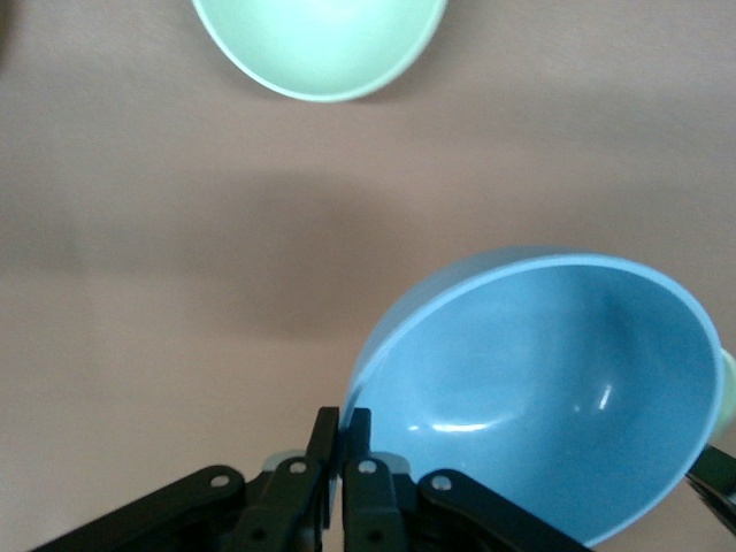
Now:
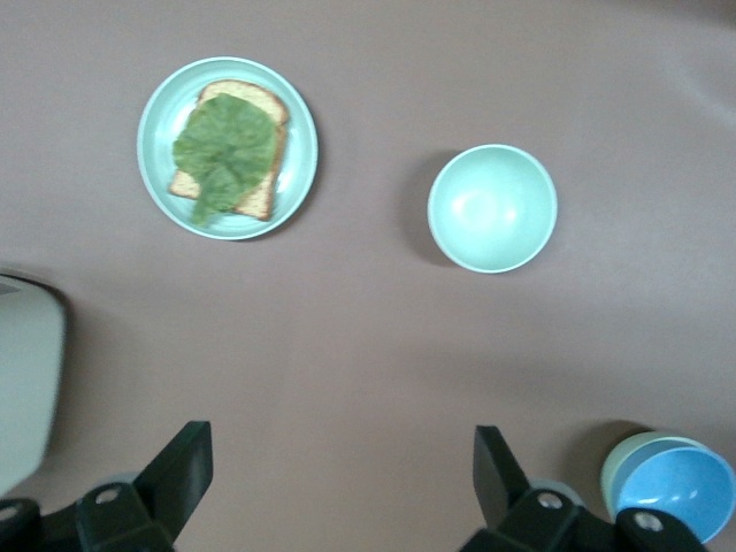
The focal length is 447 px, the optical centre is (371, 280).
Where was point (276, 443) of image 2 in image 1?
[115, 391]
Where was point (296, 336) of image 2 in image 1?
[83, 249]
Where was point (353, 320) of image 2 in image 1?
[160, 213]
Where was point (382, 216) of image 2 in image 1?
[149, 18]
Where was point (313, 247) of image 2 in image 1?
[51, 98]
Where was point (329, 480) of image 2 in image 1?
[200, 425]
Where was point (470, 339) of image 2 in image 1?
[352, 219]
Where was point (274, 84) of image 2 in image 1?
out of view
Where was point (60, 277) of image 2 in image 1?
out of view
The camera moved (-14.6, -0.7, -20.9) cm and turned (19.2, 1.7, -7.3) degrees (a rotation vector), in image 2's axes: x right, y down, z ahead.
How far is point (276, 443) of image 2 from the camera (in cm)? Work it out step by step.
In image 1: (115, 391)
Lens distortion: small
Corrected for the turn = (115, 391) rotated by (-19.2, -1.7, 7.3) degrees = (33, 532)
Parallax in x = 33 − 276 = -243 px
Pixels from centre = 33 − 371 = -338 px
Depth = (focal length × move right − pixels from centre × move ahead) / parallax = (447 × (-14.6) − (-338) × (-20.9)) / (-243) = (-6526.2 − 7064.2) / (-243) = -13590.4 / (-243) = 55.9 cm
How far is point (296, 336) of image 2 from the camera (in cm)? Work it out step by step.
In image 1: (83, 249)
Lens distortion: small
Corrected for the turn = (83, 249) rotated by (-19.2, -1.7, 7.3) degrees = (55, 363)
Parallax in x = 55 − 296 = -241 px
Pixels from centre = 55 − 371 = -316 px
Depth = (focal length × move right − pixels from centre × move ahead) / parallax = (447 × (-14.6) − (-316) × (-20.9)) / (-241) = (-6526.2 − 6604.4) / (-241) = -13130.6 / (-241) = 54.5 cm
